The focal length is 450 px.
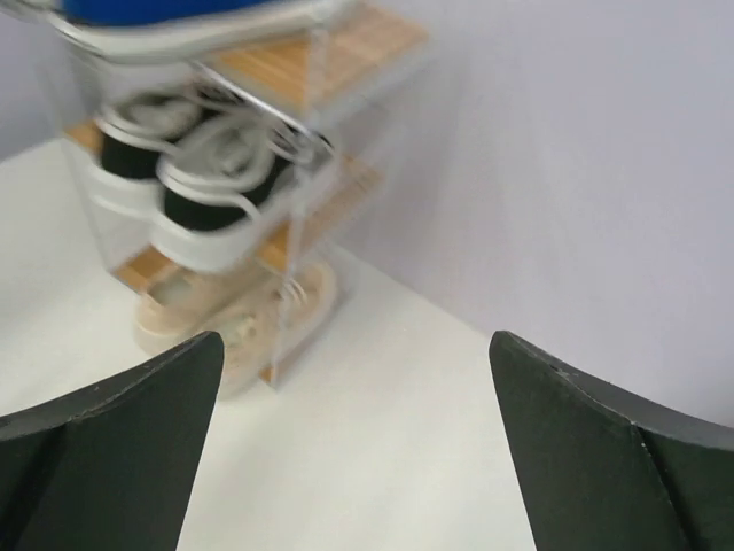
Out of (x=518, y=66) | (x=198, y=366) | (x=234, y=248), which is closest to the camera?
(x=198, y=366)

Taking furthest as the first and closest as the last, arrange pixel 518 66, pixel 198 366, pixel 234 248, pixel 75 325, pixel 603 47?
pixel 75 325, pixel 518 66, pixel 603 47, pixel 234 248, pixel 198 366

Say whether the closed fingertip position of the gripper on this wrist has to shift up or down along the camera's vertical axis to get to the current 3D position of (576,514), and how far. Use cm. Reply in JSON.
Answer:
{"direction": "down", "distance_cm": 2.8}

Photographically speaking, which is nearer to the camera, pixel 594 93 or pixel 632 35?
pixel 632 35

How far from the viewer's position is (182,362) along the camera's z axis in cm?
11.4

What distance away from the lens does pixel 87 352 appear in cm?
57.0

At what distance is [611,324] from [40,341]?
0.742 meters

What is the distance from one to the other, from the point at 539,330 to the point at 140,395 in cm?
64.9

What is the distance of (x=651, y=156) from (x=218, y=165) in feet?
1.360

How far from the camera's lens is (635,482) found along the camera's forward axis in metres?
0.071

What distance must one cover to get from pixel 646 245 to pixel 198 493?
0.576 m

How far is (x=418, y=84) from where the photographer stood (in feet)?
1.727

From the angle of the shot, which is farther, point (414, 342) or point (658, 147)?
point (414, 342)

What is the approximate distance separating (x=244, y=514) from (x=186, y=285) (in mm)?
279

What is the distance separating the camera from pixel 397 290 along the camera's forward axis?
73.9cm

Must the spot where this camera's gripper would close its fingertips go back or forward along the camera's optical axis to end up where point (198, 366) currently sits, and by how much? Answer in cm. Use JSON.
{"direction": "back", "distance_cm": 2.4}

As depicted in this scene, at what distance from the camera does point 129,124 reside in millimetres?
352

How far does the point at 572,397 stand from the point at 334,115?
26.8 cm

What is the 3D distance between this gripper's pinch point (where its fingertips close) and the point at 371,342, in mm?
525

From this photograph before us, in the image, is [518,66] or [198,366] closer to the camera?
[198,366]

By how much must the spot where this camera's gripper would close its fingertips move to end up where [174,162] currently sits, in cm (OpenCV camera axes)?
(-14.1, -10.8, 18.7)

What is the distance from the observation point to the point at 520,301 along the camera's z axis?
649mm

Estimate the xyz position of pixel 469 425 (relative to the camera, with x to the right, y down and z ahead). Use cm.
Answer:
(14.2, 20.2, 62.0)

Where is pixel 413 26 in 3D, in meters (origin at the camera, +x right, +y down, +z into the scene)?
(0.040, -0.218, 0.385)

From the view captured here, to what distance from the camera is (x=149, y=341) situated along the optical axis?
0.557 metres

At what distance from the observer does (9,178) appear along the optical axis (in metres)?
0.714

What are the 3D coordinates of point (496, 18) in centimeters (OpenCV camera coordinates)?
(12.8, -25.9, 44.2)
